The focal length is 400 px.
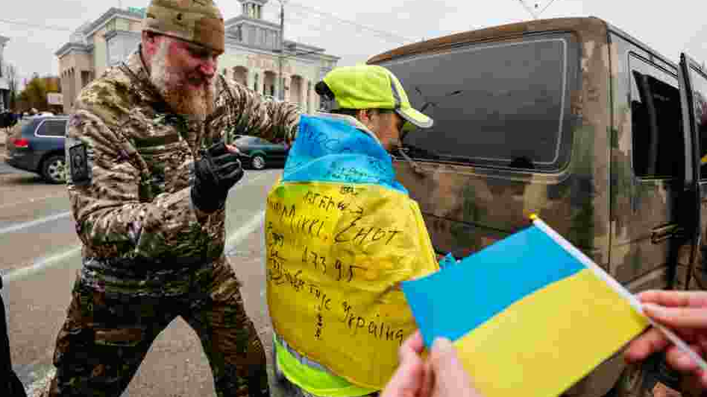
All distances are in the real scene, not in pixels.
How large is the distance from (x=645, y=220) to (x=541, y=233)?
1522mm

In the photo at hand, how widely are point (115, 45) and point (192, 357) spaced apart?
159 feet

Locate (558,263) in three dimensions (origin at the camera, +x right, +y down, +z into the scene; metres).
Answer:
(0.38, 0.12, 0.74)

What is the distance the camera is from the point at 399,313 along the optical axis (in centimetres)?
112

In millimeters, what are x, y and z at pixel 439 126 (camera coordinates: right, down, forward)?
(484, -406, 2246)

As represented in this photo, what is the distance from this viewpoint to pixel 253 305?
3774 mm

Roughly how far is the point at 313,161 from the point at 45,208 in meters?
8.13

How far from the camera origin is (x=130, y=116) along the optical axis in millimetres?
1529

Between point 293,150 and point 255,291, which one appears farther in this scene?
point 255,291

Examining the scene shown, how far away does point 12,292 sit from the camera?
150 inches

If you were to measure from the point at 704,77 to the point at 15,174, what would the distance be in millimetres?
14252

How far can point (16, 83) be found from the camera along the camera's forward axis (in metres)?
67.5

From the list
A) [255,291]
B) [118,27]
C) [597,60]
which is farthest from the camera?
[118,27]

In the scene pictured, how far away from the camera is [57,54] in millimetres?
55654

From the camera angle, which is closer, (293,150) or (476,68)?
(293,150)

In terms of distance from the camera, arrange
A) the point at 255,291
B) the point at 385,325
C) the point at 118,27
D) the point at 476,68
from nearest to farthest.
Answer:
the point at 385,325 → the point at 476,68 → the point at 255,291 → the point at 118,27

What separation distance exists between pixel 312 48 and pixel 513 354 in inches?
2328

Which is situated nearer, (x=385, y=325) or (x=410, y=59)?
(x=385, y=325)

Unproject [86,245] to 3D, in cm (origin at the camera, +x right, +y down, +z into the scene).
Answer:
(-106, 19, 160)

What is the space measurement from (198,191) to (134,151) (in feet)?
1.38

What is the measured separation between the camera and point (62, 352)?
1.62 meters

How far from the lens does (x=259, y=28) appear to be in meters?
48.4

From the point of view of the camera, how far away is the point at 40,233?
5770 millimetres
